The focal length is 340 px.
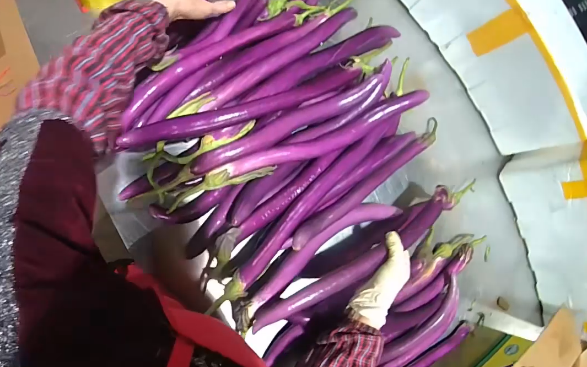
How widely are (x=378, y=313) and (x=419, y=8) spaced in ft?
2.481

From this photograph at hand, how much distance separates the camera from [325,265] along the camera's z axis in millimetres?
588

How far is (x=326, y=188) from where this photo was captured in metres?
0.550

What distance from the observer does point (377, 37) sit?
617mm

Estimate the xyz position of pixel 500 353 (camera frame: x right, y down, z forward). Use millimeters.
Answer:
(616, 425, 733)

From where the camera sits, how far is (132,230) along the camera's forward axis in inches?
19.89

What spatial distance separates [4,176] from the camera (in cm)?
16.2

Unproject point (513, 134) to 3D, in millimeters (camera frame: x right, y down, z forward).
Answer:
(646, -165, 824)

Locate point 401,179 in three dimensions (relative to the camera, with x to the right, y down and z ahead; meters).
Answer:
(0.228, -0.015, 0.692)

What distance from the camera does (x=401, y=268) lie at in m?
0.493

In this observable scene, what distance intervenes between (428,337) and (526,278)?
50.2 cm

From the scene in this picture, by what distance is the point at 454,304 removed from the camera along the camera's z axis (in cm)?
67.2

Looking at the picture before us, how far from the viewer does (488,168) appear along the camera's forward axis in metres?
0.808

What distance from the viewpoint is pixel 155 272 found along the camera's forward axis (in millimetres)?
514

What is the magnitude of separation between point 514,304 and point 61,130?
113.0 centimetres
